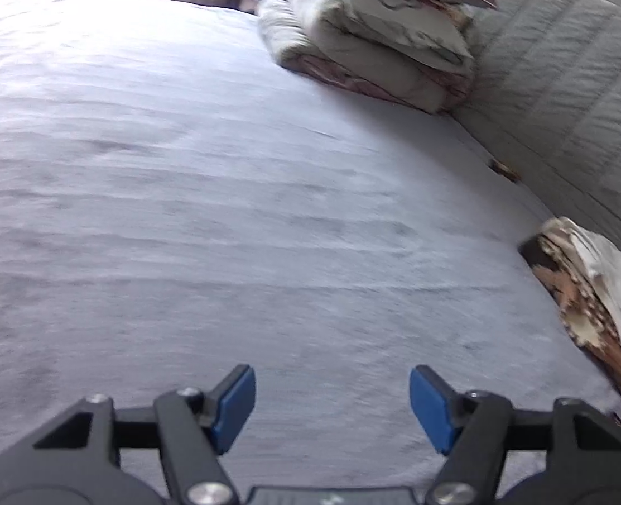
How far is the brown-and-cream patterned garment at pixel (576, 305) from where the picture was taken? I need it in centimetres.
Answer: 53.0 centimetres.
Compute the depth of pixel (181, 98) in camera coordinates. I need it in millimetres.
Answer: 635 millimetres.
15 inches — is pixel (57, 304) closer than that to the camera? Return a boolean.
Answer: true
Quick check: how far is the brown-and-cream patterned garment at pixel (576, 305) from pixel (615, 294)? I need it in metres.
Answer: Just about 0.067 metres.
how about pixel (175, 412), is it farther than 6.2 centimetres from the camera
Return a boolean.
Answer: true
